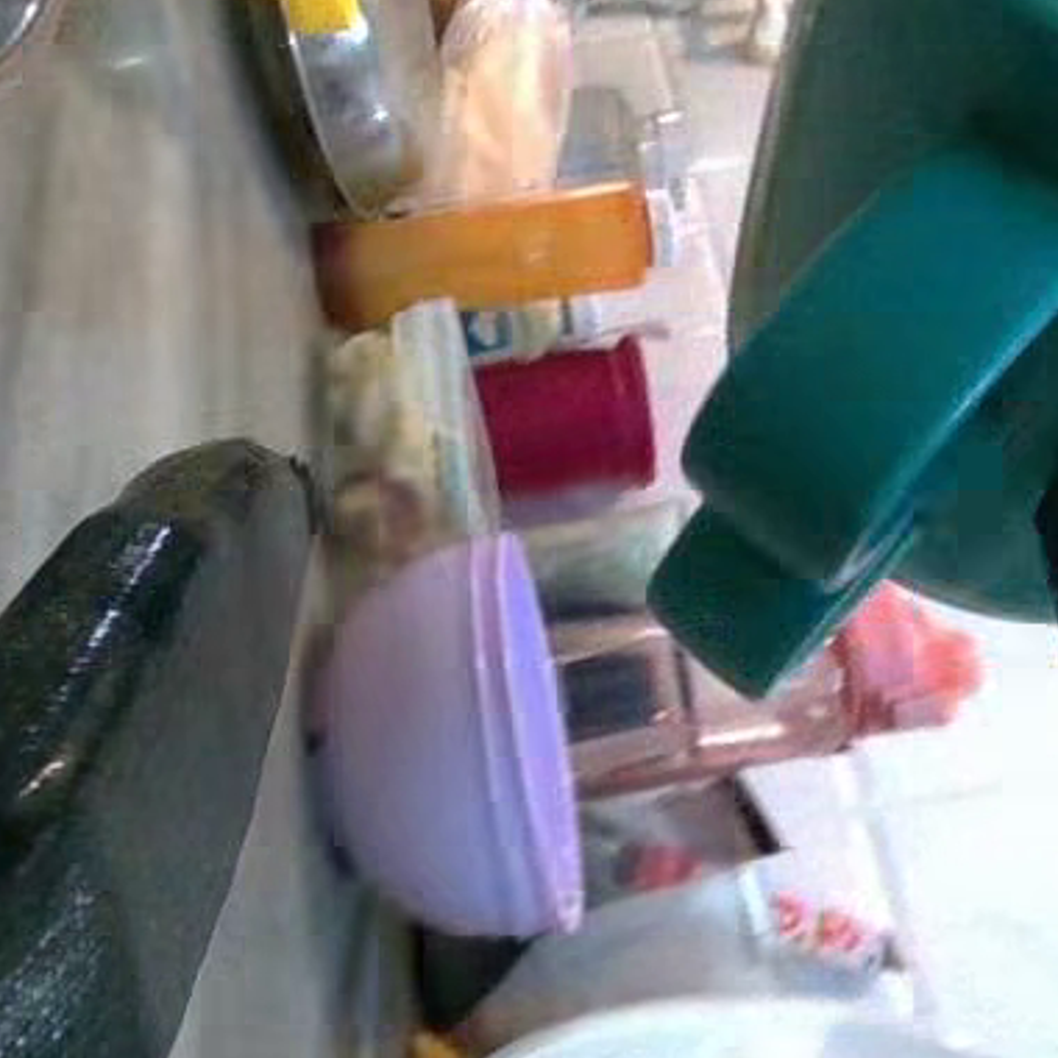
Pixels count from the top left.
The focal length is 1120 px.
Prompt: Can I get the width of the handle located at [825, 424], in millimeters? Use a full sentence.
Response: The width of the handle located at [825, 424] is 15mm.

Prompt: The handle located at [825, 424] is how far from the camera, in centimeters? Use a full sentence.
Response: Relative to the camera, the handle located at [825, 424] sits at a depth of 7.8cm.

